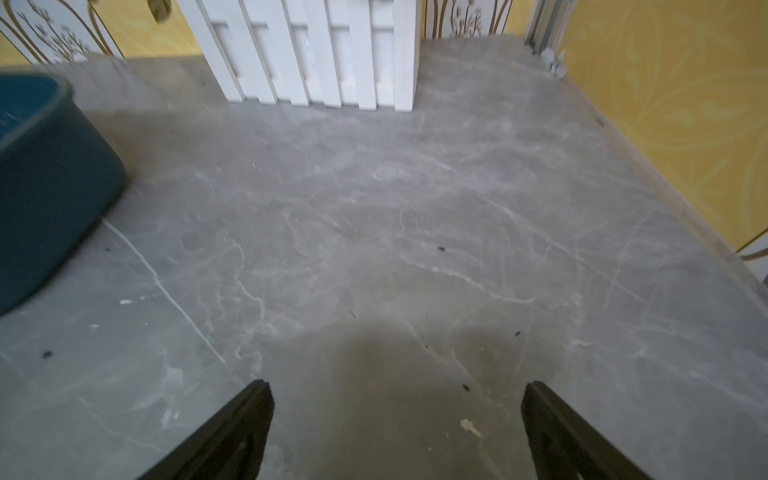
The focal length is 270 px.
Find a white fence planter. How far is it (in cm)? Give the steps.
Position in the image: (332, 52)
Edge pixels: (204, 55), (418, 55)
Size in pixels = 418 - 204 = 214 px
Real size ≈ 20.5 cm
Depth = focal length · real size / size in pixels = 270 · 20.5 / 214 = 25.9 cm
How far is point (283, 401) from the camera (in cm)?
13.7
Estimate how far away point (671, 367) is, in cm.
14.5
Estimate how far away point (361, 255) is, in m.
0.185
